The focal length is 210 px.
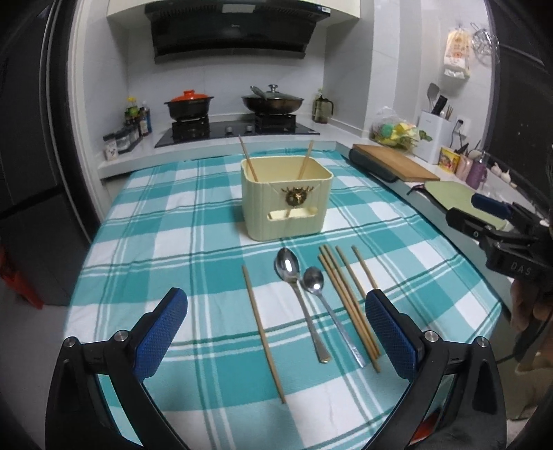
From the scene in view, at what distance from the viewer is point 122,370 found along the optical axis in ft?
0.150

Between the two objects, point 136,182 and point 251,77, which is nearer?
point 136,182

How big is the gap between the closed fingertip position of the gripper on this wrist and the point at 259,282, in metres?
0.209

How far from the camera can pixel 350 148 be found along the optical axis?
0.782 meters

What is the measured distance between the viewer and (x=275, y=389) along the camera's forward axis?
0.656 ft

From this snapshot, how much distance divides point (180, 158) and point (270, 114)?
1.625 feet

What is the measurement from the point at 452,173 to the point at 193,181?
112.3 centimetres

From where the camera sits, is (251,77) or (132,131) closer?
(132,131)

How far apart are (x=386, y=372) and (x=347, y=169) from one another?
0.692 metres

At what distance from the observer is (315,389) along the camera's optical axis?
0.199 meters

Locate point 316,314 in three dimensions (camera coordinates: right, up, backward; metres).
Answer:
(0.060, -0.124, -0.289)

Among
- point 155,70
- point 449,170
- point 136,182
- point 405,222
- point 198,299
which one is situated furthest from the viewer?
point 155,70

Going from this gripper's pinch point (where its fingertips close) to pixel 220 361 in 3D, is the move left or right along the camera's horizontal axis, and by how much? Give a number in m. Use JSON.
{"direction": "left", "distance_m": 0.068}

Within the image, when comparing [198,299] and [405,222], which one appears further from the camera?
[405,222]

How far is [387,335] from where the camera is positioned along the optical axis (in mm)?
81

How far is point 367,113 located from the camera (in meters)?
0.904

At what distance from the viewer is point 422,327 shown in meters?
0.256

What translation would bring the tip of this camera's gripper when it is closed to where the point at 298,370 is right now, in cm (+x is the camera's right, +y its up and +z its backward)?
(3.0, -13.9, -9.0)

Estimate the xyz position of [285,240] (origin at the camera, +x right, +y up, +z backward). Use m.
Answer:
(0.021, -0.021, -0.416)

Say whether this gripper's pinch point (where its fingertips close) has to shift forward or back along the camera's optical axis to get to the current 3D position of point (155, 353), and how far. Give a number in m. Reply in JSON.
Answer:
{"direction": "back", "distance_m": 0.061}

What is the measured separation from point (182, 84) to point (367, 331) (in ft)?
4.560

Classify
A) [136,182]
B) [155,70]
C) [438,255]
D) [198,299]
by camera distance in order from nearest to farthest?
[198,299]
[438,255]
[136,182]
[155,70]

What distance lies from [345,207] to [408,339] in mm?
485

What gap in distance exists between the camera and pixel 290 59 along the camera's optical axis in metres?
1.037

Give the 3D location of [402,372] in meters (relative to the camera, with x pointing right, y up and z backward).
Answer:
(0.053, -0.059, -0.062)

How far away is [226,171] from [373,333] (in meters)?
0.600

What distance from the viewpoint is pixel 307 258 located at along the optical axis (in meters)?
0.382
